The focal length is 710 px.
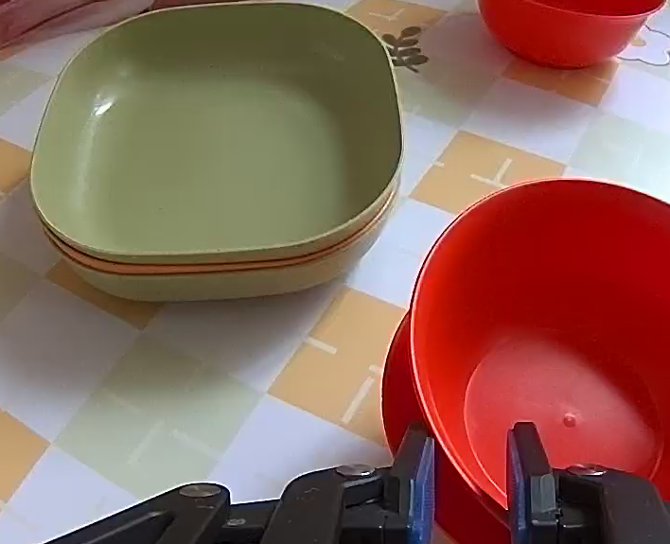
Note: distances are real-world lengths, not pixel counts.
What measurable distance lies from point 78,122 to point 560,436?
236mm

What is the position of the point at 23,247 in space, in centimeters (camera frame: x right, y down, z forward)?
(-14.0, -1.1, 29.3)

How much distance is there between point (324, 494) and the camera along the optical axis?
0.098m

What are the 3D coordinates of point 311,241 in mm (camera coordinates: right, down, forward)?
(-8, -10, 239)

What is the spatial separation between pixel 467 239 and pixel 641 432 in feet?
0.268

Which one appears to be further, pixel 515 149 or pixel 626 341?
pixel 515 149

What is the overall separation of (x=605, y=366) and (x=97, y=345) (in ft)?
0.601

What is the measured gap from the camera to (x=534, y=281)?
20.4 cm

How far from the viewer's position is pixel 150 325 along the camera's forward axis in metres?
0.267

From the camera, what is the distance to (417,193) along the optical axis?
313mm

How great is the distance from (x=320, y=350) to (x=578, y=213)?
0.108 meters

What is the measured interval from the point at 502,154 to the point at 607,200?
0.455 feet

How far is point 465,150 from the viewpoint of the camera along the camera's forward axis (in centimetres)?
33.1

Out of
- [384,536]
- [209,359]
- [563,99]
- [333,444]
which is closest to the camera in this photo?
[384,536]

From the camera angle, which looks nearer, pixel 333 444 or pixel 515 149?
pixel 333 444

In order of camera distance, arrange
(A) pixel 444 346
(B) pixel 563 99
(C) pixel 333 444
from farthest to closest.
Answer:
(B) pixel 563 99, (C) pixel 333 444, (A) pixel 444 346

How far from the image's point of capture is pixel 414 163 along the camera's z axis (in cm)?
32.6

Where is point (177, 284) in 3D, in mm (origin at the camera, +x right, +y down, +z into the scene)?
(-56, 4, 246)

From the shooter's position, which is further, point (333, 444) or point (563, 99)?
point (563, 99)

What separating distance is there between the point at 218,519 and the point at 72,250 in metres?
0.170

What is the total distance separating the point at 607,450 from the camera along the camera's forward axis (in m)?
0.192

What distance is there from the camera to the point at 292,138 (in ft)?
1.060

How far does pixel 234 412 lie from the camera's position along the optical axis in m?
0.244
